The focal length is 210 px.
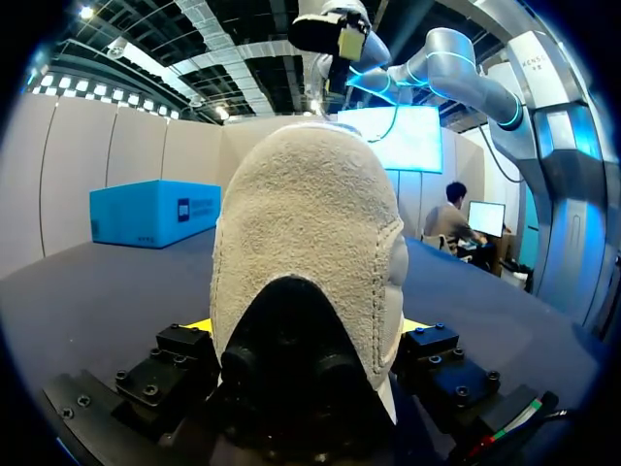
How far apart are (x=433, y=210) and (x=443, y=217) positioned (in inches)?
7.09

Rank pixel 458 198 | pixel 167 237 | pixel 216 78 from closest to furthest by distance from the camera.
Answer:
pixel 167 237 → pixel 458 198 → pixel 216 78

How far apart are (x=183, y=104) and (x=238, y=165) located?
14.216 ft

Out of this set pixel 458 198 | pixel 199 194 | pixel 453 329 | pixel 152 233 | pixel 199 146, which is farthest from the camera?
pixel 199 146

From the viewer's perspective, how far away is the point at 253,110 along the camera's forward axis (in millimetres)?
4887

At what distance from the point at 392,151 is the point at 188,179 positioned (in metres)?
2.380

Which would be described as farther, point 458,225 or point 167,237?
point 458,225

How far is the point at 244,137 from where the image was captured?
2401mm

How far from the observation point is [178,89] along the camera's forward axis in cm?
338.7

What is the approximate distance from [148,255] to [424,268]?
49.4 centimetres

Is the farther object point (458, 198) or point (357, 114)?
point (357, 114)

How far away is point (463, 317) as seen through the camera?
153mm

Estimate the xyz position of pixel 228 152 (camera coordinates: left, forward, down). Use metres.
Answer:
(1.093, 2.475, -1.152)

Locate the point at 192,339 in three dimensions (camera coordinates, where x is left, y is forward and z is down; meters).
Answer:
(0.046, 0.065, 0.040)

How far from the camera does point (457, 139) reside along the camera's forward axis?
1843mm

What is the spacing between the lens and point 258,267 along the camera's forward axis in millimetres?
53

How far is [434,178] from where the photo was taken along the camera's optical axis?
6.125ft

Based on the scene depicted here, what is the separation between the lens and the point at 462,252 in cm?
157.5

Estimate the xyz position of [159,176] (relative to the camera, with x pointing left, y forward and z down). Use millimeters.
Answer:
(1796, 1912, -739)

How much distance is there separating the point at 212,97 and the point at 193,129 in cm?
354.9

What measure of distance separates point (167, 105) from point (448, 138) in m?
6.497

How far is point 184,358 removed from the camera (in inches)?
2.20

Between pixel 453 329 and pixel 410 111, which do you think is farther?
pixel 410 111
